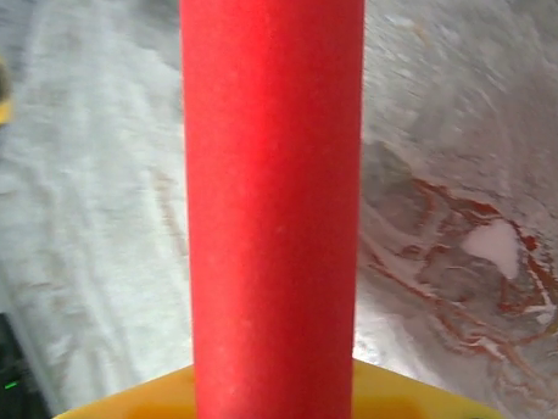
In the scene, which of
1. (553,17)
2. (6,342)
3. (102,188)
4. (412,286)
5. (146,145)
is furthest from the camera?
(6,342)

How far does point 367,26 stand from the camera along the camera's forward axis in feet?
0.732

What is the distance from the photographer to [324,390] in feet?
0.148

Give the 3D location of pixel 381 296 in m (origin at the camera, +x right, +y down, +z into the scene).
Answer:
(0.045, 0.038, 0.210)

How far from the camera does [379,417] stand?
0.240ft

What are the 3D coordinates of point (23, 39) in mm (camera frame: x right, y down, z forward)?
(-313, -208, 564)

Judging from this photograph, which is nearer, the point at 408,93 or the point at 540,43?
the point at 540,43

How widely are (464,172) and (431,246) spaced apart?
33 millimetres

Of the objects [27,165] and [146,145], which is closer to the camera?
[146,145]

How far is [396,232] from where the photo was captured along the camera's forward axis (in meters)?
0.207

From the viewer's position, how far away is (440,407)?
68 mm

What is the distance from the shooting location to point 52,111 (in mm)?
458

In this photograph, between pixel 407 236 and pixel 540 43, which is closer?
pixel 540 43

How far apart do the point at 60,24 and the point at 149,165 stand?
0.772 ft

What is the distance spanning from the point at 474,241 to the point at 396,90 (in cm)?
7.4

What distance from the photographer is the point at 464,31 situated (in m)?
0.192

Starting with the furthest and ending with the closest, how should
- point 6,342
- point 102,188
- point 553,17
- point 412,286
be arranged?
point 6,342, point 102,188, point 412,286, point 553,17

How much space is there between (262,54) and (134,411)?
5.5 cm

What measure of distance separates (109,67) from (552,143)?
0.338 meters

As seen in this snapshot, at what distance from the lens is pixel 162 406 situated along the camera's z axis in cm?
7.1

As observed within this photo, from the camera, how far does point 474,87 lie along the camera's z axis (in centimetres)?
18.8

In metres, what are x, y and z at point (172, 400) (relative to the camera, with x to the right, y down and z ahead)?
(-0.016, 0.028, 0.071)

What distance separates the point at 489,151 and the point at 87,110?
13.45 inches
